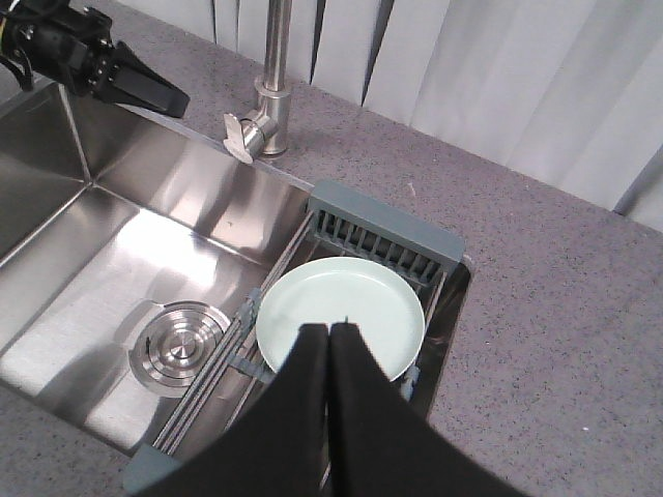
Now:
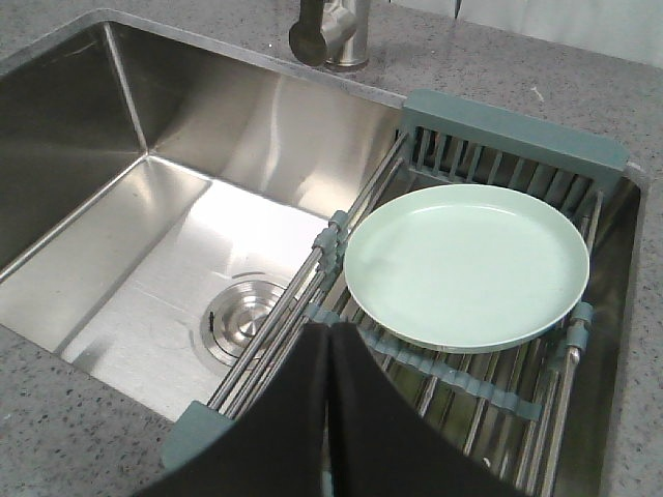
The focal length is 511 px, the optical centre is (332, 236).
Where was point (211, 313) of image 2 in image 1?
[148, 338]
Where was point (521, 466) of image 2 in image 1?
hidden
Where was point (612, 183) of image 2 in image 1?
[453, 268]
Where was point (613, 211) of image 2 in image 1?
[451, 289]
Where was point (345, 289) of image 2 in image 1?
[255, 342]
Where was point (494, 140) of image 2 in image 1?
[375, 228]
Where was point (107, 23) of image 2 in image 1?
[61, 84]
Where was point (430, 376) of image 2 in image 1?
hidden
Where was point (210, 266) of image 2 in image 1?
[145, 294]
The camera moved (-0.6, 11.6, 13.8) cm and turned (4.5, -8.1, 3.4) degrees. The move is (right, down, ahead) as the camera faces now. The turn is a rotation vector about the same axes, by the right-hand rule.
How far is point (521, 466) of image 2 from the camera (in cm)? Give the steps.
In image 1: hidden, so can't triangulate
Depth by eye ≈ 33.6 cm
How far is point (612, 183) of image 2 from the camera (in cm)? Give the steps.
In image 1: (453, 268)
Lens distortion: small
With the camera's turn undone = (453, 268) rotated by (-4.5, 8.1, -3.4) degrees = (537, 301)
Shift in y = 301 - 183 = 118 px
Pixels from centre = 301 - 236 = 65 px
Depth = (focal length × move down - pixels from centre × move ahead) / shift = (511 × 11.6 - 65 × 13.8) / 118 = (5927.6 - 897) / 118 = 5030.6 / 118 = 42.6 cm
